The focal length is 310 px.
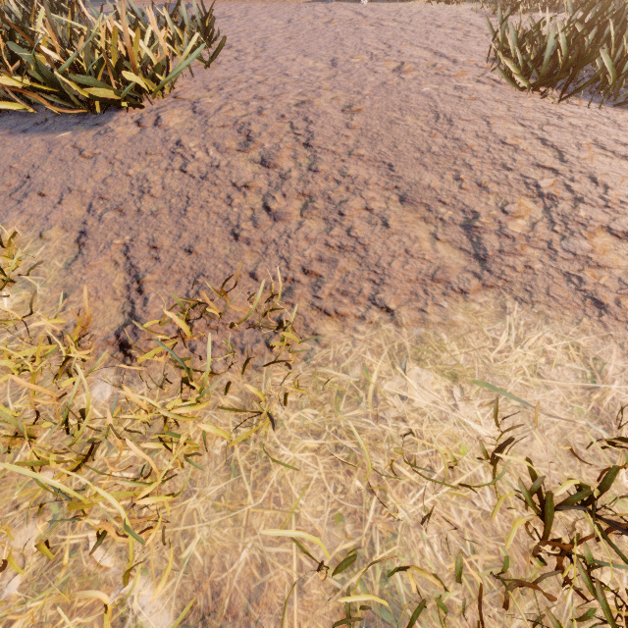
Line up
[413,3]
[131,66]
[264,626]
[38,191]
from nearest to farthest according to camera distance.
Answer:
[264,626]
[38,191]
[131,66]
[413,3]

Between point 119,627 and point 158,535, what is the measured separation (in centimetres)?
34

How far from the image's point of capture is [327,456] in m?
1.83

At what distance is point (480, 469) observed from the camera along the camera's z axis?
1.75m

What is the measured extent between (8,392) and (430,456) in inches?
111

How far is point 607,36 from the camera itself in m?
5.03

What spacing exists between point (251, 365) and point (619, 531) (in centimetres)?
218

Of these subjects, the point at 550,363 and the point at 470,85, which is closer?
the point at 550,363

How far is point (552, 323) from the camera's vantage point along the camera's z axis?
2.27m

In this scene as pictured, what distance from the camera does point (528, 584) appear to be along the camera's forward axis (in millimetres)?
1222

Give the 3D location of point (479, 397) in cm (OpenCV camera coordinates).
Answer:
(105, 53, 200)

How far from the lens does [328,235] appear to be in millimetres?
2979

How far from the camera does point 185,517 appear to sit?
1.66 metres

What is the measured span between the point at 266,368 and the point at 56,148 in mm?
4117

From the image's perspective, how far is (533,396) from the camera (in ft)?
6.48

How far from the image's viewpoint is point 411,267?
269 centimetres

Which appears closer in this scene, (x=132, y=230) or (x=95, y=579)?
(x=95, y=579)

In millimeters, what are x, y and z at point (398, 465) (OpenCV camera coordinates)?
(483, 862, 1785)

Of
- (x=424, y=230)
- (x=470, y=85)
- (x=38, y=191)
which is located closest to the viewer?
(x=424, y=230)

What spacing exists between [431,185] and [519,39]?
4.08m

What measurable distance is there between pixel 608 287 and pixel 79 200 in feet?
16.4

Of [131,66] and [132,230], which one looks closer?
[132,230]

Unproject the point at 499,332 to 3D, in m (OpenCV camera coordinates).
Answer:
(1.35, 0.13, 2.27)
